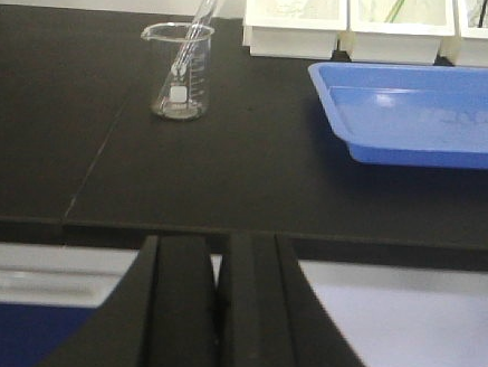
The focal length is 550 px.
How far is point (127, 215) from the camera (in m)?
0.45
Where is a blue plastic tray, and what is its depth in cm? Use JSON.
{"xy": [399, 113], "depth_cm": 67.1}
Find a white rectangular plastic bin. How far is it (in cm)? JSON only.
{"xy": [302, 28], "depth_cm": 82.8}
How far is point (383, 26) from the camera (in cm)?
82.4
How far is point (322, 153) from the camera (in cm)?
56.9
